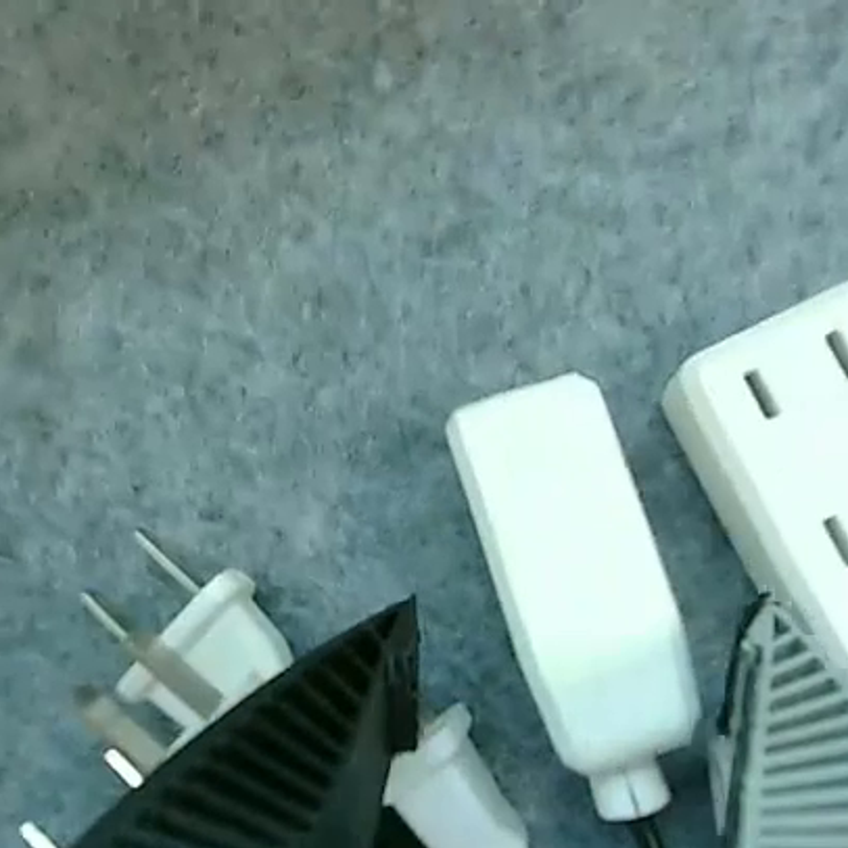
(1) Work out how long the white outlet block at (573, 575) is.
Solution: 6.1 cm
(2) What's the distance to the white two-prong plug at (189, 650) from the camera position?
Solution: 14.0 cm
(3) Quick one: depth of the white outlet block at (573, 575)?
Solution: 12.6 cm
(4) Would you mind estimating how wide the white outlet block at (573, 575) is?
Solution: 2.2 cm
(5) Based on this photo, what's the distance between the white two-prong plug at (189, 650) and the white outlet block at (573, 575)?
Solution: 5.8 cm
